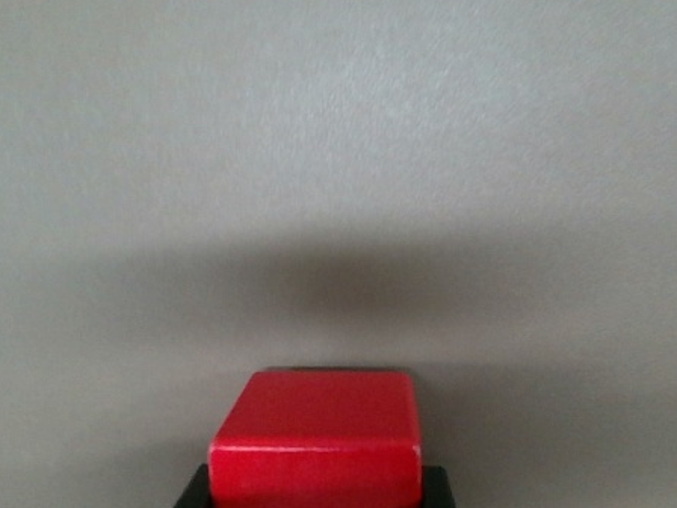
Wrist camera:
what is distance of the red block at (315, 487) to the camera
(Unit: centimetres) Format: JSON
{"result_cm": 12.8}
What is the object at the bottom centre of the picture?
It is a shiny red block.
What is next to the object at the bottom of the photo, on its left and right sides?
Black parts
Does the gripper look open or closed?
Closed on an object
